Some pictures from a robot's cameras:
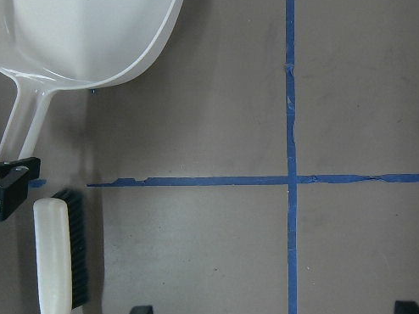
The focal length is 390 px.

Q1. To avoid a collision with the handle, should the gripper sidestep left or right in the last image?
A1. Right.

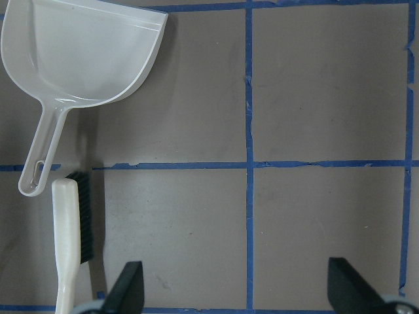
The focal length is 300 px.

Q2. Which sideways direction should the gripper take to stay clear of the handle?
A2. Right.

